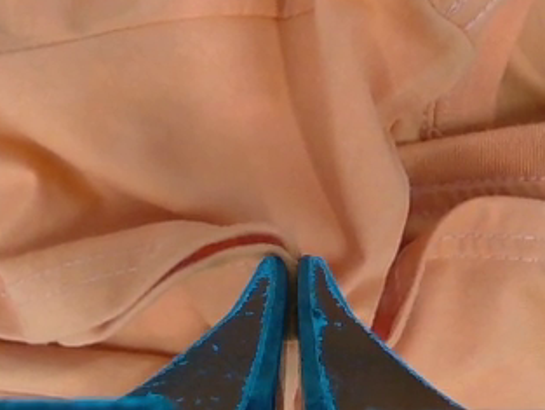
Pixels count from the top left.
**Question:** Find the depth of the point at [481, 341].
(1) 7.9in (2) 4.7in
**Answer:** (1) 7.9in

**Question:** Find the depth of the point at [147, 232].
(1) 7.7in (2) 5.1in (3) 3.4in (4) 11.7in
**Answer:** (1) 7.7in

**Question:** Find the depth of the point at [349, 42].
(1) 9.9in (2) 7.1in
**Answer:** (2) 7.1in

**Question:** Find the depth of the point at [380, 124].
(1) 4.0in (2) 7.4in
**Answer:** (2) 7.4in

